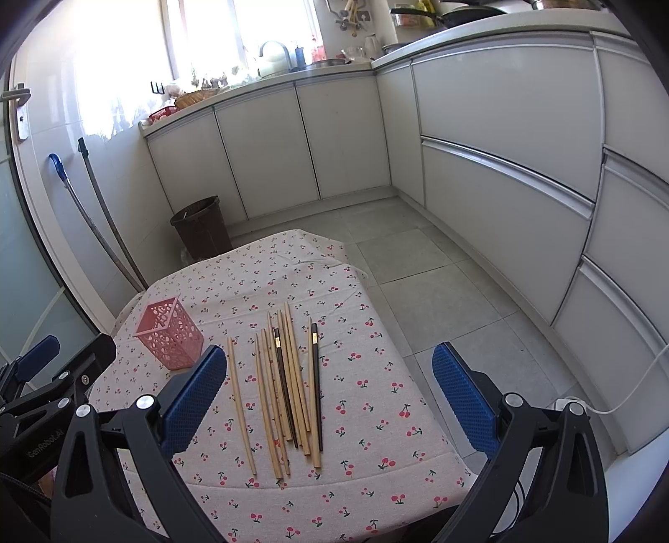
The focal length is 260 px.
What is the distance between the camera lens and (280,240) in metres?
0.65

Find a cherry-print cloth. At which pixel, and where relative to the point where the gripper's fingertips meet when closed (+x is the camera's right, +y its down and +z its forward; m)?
(368,401), offset (0.045, 0.116, 0.155)

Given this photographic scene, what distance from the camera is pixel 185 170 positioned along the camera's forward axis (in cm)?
109.8

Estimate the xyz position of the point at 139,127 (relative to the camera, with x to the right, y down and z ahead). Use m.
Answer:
(-0.972, -0.761, 0.877)

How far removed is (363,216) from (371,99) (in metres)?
0.63

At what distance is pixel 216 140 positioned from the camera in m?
1.05

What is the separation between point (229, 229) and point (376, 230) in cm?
79.7

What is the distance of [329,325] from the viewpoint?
40.0 centimetres

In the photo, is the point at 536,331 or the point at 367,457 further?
the point at 536,331

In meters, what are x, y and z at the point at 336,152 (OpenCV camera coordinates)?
(0.034, -0.631, 1.209)

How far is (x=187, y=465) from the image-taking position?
0.23 metres

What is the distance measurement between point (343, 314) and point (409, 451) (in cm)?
23.8

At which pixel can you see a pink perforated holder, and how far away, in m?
(170, 335), 0.326 m

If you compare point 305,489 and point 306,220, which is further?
point 306,220

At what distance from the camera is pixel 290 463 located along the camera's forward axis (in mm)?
234

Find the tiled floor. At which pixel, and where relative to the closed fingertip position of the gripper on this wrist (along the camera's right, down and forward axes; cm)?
(418, 267), offset (31.6, -6.6, 75.7)

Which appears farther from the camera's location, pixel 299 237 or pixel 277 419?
pixel 299 237

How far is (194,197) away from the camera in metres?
1.19

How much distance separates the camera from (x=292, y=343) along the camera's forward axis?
37.6 cm

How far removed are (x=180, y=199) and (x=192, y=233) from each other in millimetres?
334
